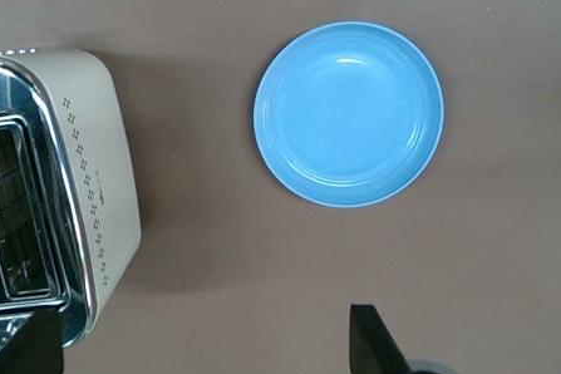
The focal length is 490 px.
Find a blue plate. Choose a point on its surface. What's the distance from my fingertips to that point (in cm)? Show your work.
Where the fingertips would meet: at (209, 317), depth: about 16.4 cm
Blue plate: at (349, 114), depth: about 52.6 cm
Ahead = object depth - fingertip depth = 52.6 - 16.4 = 36.2 cm
Right of the fingertips: about 12.9 cm
Down from the fingertips: about -8.2 cm
Distance = sqrt(ahead^2 + right^2 + down^2) = sqrt(36.2^2 + 12.9^2 + (-8.2)^2) = 39.3 cm
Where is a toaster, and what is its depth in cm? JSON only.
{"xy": [28, 118], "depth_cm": 35.8}
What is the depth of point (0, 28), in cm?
52.6
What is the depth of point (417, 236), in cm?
55.9
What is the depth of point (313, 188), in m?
0.54
